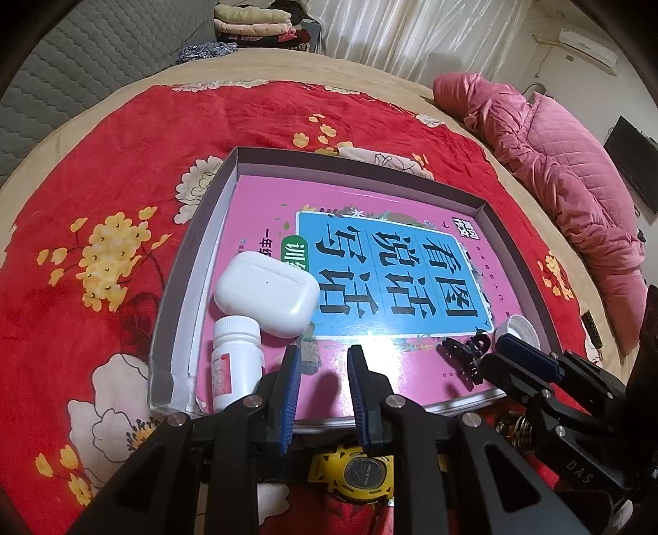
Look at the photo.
[request] farther from camera: the shallow box @ x=181, y=264 or point x=287, y=187?
[reply] point x=287, y=187
[request] farther from camera: point x=280, y=270 or point x=434, y=197?
[reply] point x=434, y=197
[request] farther from camera: point x=259, y=266 or point x=151, y=347?
[reply] point x=259, y=266
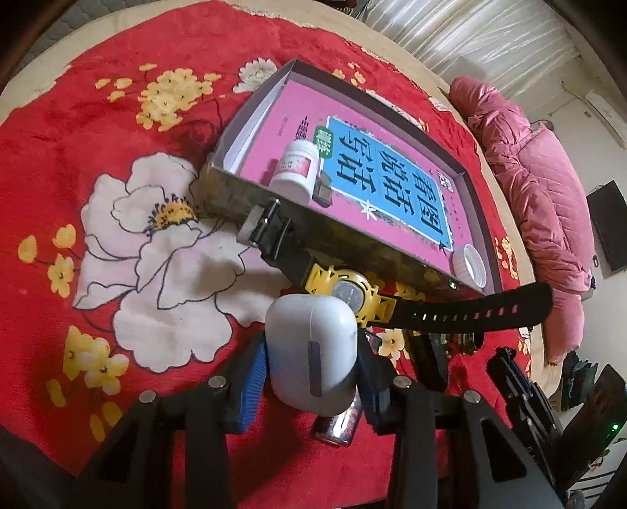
[request] farther from camera: the dark shallow box @ x=313, y=231 or the white earbud case @ x=313, y=352?
[reply] the dark shallow box
[request] farther from camera: point x=214, y=136 or point x=203, y=415?
[reply] point x=214, y=136
[request] farther from camera: point x=155, y=187 or point x=204, y=92?
[reply] point x=204, y=92
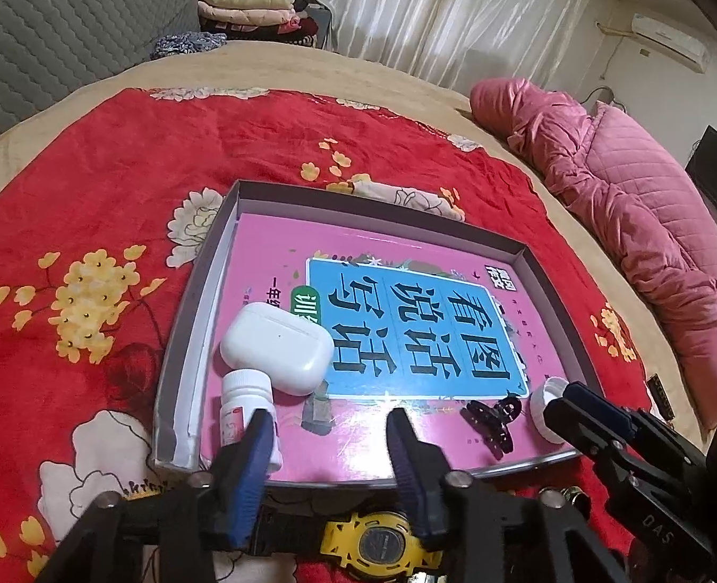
[request] farther from camera: the white lid @ x=538, y=402 or the pink book @ x=368, y=453?
[reply] the white lid
[request] farther from camera: the yellow watch @ x=378, y=546 or the shallow grey tray @ x=195, y=334?
[reply] the shallow grey tray
[request] farther from camera: the black hair clip @ x=490, y=424 or point x=400, y=142?
[reply] point x=400, y=142
